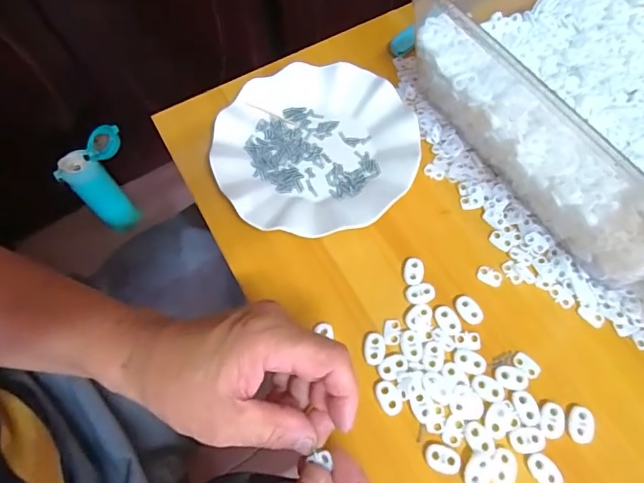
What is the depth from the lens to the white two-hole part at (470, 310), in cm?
36.4
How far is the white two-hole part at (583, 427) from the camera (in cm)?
32.2
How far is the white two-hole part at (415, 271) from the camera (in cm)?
38.4
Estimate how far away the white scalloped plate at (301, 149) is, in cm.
43.6
